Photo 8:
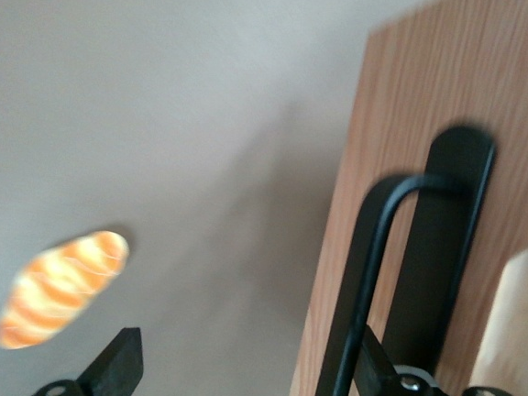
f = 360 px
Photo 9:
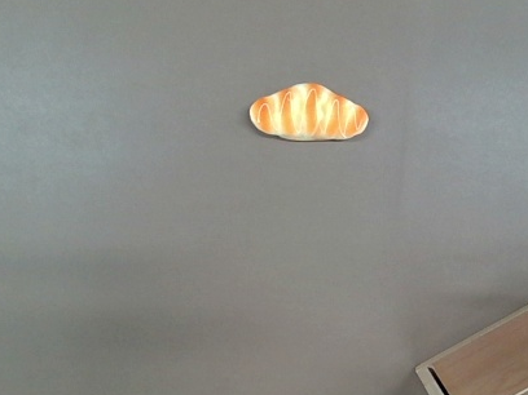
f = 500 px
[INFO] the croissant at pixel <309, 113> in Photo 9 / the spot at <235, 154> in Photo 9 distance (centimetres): 10.2
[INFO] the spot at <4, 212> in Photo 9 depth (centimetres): 63.6
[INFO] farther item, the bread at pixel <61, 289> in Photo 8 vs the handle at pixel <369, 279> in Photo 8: bread
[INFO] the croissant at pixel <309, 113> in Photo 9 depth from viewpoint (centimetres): 57.1
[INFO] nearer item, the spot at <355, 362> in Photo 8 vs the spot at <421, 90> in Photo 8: spot at <355, 362> in Photo 8
